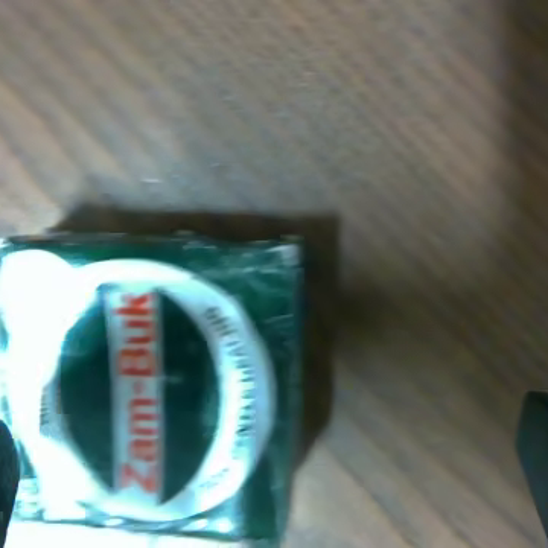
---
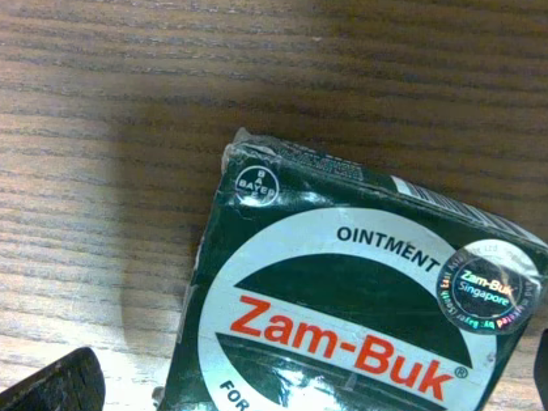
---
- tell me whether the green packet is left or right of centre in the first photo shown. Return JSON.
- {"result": "left"}
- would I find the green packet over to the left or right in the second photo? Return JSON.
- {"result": "right"}
